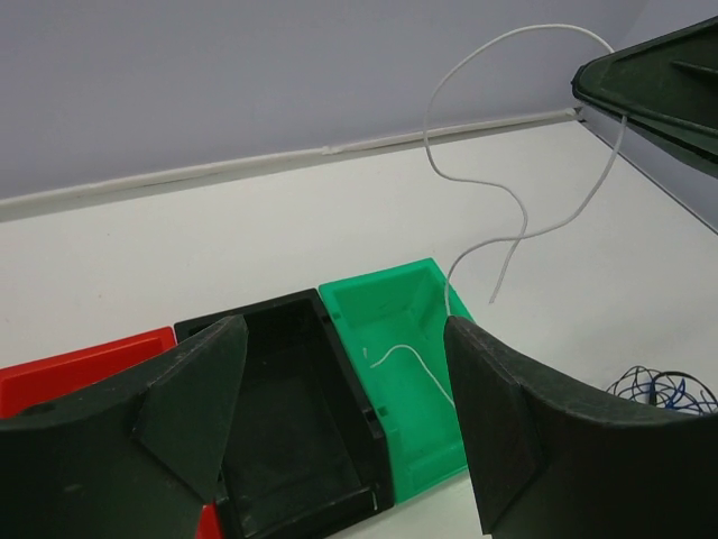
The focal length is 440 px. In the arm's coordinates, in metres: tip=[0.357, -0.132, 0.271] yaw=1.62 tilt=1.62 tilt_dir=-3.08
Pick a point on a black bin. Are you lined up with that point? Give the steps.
Black bin: pixel (305, 466)
Going straight down, the gripper lands at: (310, 503)
Gap right in the picture ≈ -0.005 m
Gap up in the picture ≈ 0.035 m
Picture right, in the arm's axes = (cos(yaw), sin(yaw)) = (cos(1.62), sin(1.62)) = (-0.049, 0.999)
Picture up, in the arm's axes = (-sin(yaw), cos(yaw)) = (-0.999, -0.049)
Move = gap right × picture right + gap up × picture up = -0.005 × (-0.049, 0.999) + 0.035 × (-0.999, -0.049) = (-0.035, -0.007) m
Target = tip + move = (0.357, -0.132) + (-0.035, -0.007) = (0.322, -0.139) m
Length of the move = √((-0.035)² + (-0.007)²) = 0.036 m
Lined up (within 0.02 m)? 0.036 ≥ 0.02, so no
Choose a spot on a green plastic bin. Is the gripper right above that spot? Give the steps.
Green plastic bin: pixel (385, 309)
Going straight down, the gripper lands at: (310, 503)
Gap right in the picture ≈ 0.062 m
Gap up in the picture ≈ 0.184 m
Picture right, in the arm's axes = (cos(yaw), sin(yaw)) = (cos(1.62), sin(1.62)) = (-0.049, 0.999)
Picture up, in the arm's axes = (-sin(yaw), cos(yaw)) = (-0.999, -0.049)
Move = gap right × picture right + gap up × picture up = 0.062 × (-0.049, 0.999) + 0.184 × (-0.999, -0.049) = (-0.187, 0.053) m
Target = tip + move = (0.357, -0.132) + (-0.187, 0.053) = (0.170, -0.079) m
Length of the move = √((-0.187)² + 0.053²) = 0.194 m
Lined up (within 0.02 m)? 0.194 ≥ 0.02, so no
